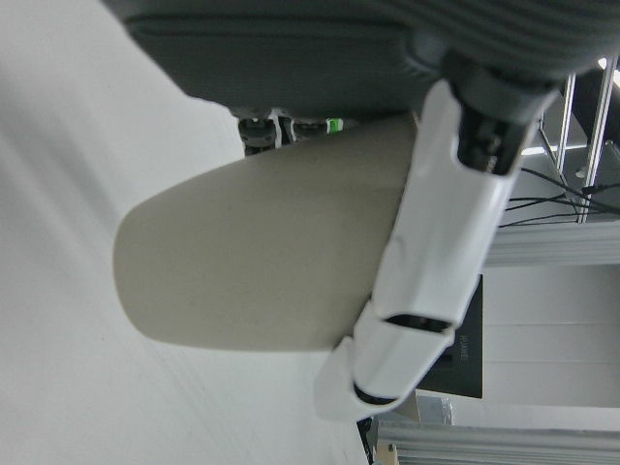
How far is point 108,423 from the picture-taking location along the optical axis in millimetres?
321

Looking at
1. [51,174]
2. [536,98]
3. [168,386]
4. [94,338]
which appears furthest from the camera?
[168,386]

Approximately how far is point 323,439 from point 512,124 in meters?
0.896

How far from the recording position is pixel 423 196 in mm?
80

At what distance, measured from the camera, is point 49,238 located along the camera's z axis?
28.1cm

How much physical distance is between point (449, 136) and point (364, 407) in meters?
0.070

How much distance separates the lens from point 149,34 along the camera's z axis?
0.244 feet

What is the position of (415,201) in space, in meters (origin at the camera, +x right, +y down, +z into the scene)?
(0.019, -0.005, 0.082)

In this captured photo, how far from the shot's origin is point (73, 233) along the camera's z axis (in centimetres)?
29.9

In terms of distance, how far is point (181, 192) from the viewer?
136 millimetres

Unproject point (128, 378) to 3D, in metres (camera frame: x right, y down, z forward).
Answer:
(-0.141, 0.113, 0.344)

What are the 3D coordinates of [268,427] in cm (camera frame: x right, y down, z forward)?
(-5.8, 26.6, 60.4)

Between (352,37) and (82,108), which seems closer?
(352,37)

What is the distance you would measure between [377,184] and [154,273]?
71 millimetres

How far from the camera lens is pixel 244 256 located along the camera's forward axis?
0.386ft

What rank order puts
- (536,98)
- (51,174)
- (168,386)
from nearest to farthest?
1. (536,98)
2. (51,174)
3. (168,386)

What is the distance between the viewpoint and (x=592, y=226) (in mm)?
660

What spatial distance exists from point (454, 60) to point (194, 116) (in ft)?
1.398

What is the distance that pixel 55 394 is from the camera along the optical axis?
0.279 meters

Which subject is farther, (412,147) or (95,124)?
(95,124)

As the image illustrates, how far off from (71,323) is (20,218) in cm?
7.6

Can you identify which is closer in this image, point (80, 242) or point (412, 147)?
point (412, 147)

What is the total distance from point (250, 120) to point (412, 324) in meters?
0.103
